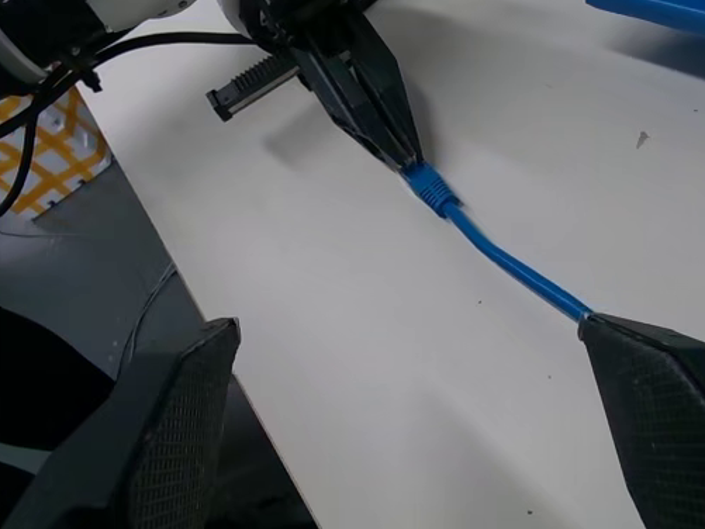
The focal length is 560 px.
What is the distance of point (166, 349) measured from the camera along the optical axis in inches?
3.17

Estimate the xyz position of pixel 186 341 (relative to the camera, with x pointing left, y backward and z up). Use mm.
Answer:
(26, -86, -12)

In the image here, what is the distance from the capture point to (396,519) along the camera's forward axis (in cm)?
17.0

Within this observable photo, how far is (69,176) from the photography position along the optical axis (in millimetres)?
1450

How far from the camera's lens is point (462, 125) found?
0.766ft

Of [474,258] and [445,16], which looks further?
[445,16]

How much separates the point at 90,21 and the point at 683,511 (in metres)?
0.298

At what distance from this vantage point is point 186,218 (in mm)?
289

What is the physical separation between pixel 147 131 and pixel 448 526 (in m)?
0.294

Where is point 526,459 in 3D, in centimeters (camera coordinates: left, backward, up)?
(-5.2, -16.2, -5.8)

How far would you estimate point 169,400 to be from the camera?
69mm

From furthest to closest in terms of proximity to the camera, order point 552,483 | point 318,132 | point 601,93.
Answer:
point 318,132, point 601,93, point 552,483

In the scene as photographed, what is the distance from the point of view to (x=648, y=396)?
0.079m

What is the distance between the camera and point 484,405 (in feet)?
0.573

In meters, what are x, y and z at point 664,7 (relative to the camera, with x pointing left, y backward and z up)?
(-0.098, -0.175, 0.081)

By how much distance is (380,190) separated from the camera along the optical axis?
23.8 centimetres

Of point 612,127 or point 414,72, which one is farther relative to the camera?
point 414,72

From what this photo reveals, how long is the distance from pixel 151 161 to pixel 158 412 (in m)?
0.292

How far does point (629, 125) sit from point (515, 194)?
0.046 metres

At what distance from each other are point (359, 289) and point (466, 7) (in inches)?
5.98

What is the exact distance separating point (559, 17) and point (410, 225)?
11.2 centimetres

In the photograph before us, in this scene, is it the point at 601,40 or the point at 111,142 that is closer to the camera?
the point at 601,40

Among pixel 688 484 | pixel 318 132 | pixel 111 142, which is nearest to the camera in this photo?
pixel 688 484
